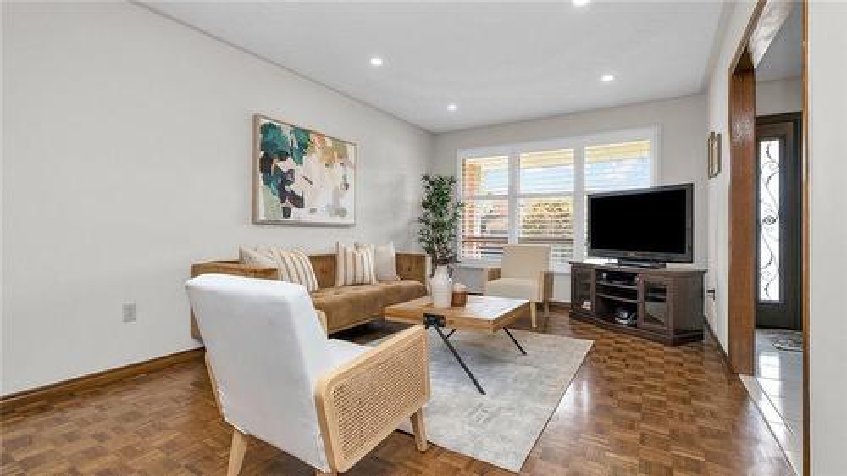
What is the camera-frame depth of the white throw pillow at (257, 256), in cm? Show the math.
Edges: (238, 254), (275, 261)
Physical span across the view ≈ 28.9 cm
Span in pixels = sqrt((275 - 238)^2 + (261 - 254)^2) = 38 px
Focal length ≈ 390 px
Depth = focal length * physical span / span in pixels = 390 * 28.9 / 38 = 296.6 cm
